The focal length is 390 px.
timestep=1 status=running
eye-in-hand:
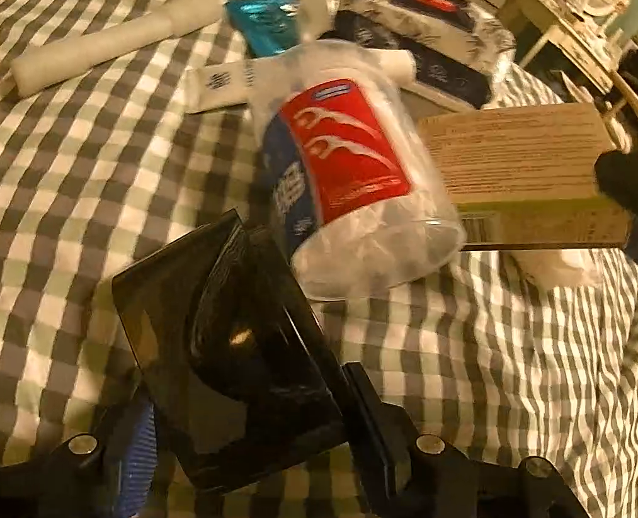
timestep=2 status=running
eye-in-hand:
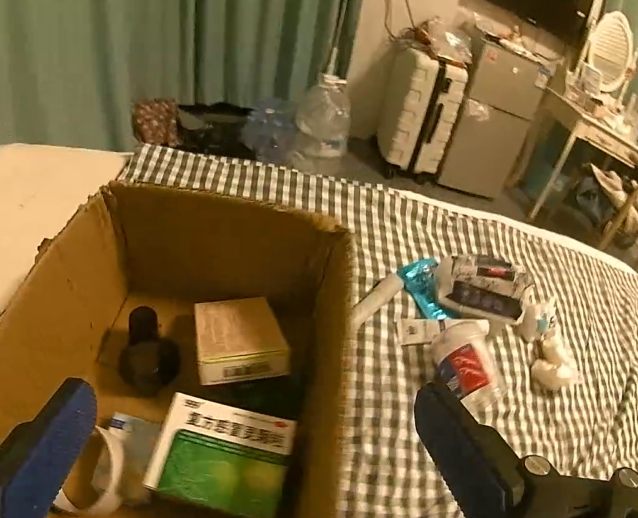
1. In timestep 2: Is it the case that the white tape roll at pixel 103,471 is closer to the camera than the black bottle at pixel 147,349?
Yes
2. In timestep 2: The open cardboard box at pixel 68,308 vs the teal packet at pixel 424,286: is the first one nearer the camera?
Yes
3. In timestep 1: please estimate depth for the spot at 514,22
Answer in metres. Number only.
1.513
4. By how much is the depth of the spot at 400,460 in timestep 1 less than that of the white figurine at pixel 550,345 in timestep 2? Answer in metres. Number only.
0.380
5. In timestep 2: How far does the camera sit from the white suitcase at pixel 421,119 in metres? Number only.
1.697
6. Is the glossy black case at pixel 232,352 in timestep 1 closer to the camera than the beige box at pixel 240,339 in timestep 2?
Yes
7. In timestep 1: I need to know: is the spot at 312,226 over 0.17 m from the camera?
No
